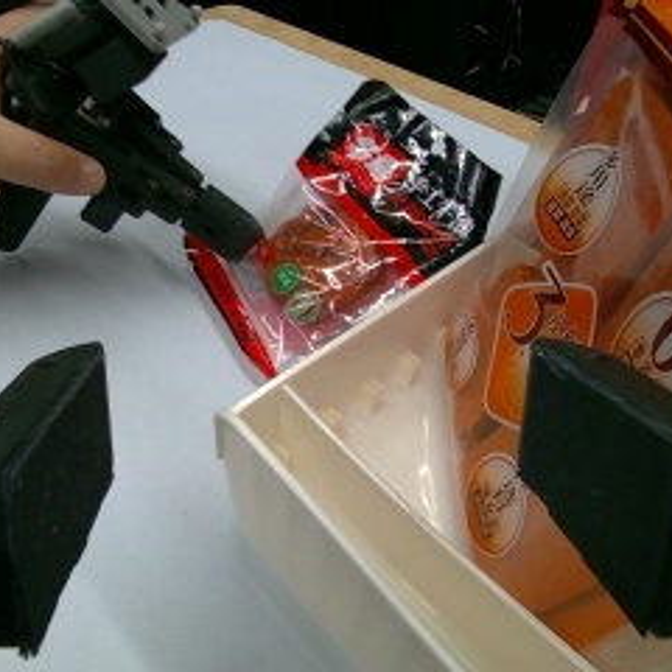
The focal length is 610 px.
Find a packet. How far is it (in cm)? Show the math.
Pixel: (345, 222)
Opposite edges: (236, 332), (450, 138)
Apparent span = sqrt((450 - 236)**2 + (332 - 138)**2) = 289 px
Real span ~ 15.1 cm
Distance from the camera = focal length * real span / apparent span = 610 * 15.1 / 289 = 31.9 cm
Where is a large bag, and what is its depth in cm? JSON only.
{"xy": [623, 281], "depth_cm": 16.9}
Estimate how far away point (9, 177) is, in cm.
27.1
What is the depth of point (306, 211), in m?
0.33
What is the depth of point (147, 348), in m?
0.31
